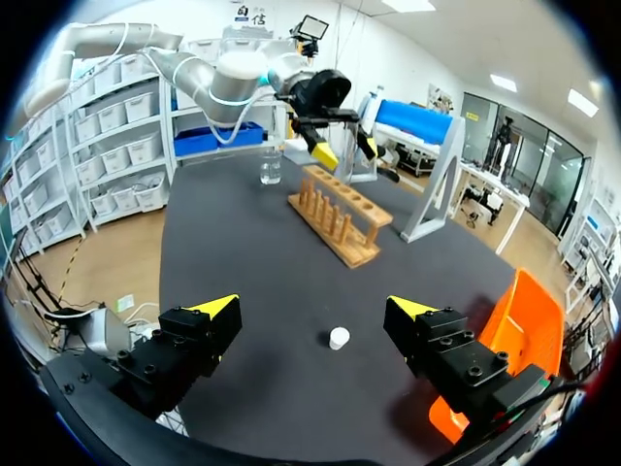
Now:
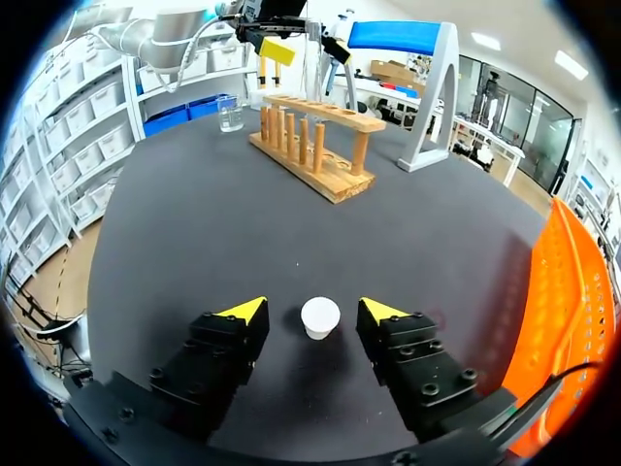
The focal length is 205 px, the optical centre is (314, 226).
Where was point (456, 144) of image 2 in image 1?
[467, 189]
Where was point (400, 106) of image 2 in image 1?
[416, 151]
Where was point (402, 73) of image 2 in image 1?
hidden
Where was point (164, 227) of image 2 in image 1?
[228, 270]
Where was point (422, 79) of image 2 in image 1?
hidden
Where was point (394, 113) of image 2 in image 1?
[411, 155]
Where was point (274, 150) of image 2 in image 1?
[309, 218]
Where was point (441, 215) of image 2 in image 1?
[424, 280]
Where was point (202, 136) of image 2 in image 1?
[241, 182]
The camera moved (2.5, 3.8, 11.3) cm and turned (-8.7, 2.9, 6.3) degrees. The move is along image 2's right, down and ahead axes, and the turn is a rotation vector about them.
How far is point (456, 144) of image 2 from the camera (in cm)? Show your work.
Same point in image 1: (467, 189)
Lens distortion: too large to triangulate
Depth ≈ 240.0 cm
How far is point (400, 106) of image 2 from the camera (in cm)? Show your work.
Same point in image 1: (416, 151)
Lens distortion: too large to triangulate
Depth ≈ 274.2 cm
